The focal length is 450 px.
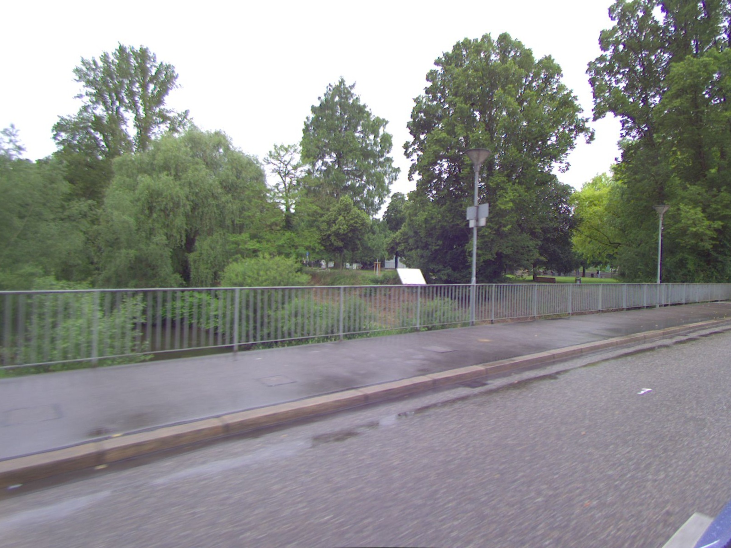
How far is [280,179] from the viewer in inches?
2100

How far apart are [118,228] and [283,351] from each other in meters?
23.9

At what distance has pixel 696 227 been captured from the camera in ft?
76.4

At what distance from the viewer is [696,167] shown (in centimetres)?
2910

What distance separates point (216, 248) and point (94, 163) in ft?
109

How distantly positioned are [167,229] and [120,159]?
10.8 meters

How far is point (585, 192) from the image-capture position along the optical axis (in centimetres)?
4710

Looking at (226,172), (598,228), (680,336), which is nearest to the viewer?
(680,336)

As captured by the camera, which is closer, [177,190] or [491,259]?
[491,259]

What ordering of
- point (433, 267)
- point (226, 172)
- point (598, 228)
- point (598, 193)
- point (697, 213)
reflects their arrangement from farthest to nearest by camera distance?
1. point (226, 172)
2. point (598, 228)
3. point (598, 193)
4. point (433, 267)
5. point (697, 213)

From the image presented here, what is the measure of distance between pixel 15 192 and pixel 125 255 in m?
13.2

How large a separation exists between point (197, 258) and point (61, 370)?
36.8m

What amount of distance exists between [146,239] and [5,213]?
59.5 feet

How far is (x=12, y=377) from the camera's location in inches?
654

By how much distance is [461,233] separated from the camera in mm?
38323

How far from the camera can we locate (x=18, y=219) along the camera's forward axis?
98.8ft

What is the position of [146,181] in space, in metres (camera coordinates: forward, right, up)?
(46.83, -22.03, 9.03)

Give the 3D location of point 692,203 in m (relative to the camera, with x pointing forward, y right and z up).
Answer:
(24.37, 18.20, 3.78)

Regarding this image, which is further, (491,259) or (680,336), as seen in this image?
(491,259)

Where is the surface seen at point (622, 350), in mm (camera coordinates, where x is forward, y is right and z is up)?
(8431, 4901, -1411)

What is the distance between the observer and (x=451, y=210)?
35.6 metres

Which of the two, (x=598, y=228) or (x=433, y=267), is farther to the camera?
(x=598, y=228)

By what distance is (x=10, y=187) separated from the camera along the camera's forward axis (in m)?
29.1
